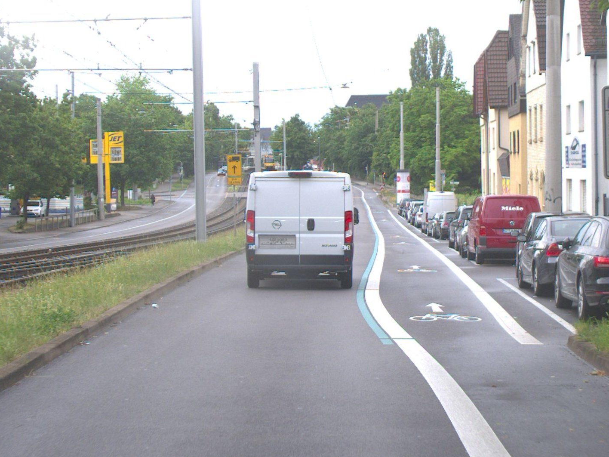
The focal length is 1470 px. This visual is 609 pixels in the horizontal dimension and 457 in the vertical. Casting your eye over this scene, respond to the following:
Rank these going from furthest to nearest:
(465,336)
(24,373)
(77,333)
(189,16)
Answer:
(189,16), (465,336), (77,333), (24,373)

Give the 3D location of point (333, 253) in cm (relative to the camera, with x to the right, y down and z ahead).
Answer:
(53, 45, 2686)

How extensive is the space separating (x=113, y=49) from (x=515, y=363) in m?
32.4

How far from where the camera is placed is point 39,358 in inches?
517

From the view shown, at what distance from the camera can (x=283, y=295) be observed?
26179 millimetres

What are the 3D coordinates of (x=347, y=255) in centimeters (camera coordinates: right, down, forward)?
(78, 49, 2686)

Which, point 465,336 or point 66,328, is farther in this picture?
point 465,336

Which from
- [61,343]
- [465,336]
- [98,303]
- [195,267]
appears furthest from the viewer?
[195,267]

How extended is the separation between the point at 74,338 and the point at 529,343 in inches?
209

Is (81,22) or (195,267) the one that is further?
(81,22)

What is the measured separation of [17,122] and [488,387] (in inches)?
2707

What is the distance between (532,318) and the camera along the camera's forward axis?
69.3 ft

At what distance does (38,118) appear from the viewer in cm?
7927

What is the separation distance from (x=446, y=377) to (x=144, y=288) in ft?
37.2

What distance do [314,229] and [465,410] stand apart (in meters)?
15.6

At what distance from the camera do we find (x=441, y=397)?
11992mm

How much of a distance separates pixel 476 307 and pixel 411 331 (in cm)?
455

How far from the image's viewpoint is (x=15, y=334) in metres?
14.7

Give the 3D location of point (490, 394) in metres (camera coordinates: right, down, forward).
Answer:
(1.55, 1.37, 12.32)

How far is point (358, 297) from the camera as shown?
25524 mm

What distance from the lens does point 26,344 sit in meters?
14.4

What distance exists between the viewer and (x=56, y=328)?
51.5 feet

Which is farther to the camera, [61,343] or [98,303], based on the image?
[98,303]
